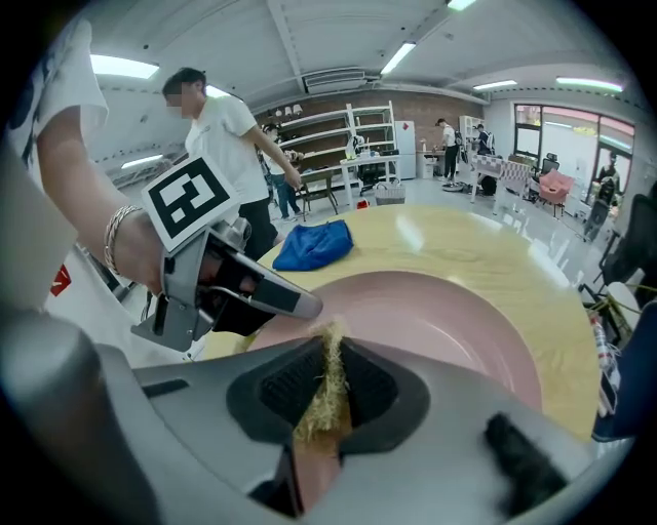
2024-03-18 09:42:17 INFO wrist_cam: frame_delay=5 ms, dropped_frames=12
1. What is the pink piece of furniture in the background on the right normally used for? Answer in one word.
Sitting
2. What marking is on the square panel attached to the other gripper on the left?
A black and white square marker pattern
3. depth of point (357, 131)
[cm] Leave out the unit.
329.6
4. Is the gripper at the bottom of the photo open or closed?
It is mostly closed, gripping a yellowish, fibrous item between its jaws.
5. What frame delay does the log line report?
5 ms
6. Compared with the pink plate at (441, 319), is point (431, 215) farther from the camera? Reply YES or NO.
YES
